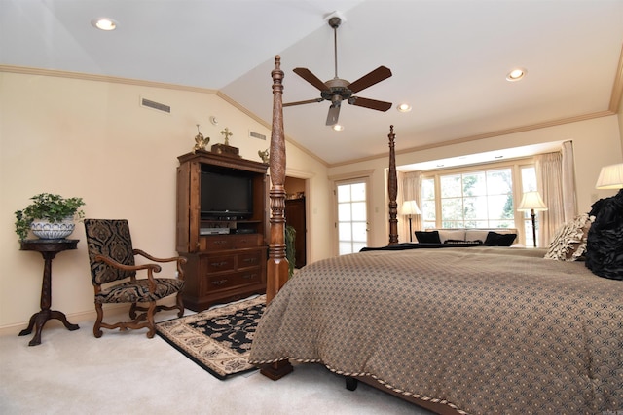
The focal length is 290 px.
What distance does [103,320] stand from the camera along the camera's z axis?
10.1 feet

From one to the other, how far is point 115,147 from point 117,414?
2.87m

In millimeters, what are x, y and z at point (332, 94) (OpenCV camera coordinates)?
(184, -999, 2549)

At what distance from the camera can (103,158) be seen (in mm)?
3299

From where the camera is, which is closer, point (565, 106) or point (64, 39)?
point (64, 39)

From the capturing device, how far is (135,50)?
9.54 ft

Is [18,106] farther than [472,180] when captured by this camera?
No

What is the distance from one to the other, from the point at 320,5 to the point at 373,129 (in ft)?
8.13

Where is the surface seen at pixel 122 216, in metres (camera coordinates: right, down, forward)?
(-2.22, 0.11, 3.40)

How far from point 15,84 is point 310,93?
312 cm

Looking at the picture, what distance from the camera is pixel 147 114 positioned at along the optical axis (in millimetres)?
3648

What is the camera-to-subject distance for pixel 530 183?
4945mm

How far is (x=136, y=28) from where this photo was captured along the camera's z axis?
2.60 metres

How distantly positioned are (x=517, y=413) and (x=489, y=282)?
1.55ft

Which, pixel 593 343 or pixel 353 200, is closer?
pixel 593 343

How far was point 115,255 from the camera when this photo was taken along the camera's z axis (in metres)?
2.97

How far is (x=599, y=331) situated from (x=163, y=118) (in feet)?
14.3

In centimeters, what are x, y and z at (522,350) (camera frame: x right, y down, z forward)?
(79, 54, 109)

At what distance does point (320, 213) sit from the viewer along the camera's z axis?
6.25m

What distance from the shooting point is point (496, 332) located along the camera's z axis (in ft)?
3.73

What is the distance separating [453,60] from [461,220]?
328cm

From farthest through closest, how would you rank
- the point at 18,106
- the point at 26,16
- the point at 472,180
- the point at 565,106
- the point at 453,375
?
the point at 472,180 → the point at 565,106 → the point at 18,106 → the point at 26,16 → the point at 453,375

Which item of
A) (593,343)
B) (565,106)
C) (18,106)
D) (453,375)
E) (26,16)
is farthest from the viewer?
(565,106)
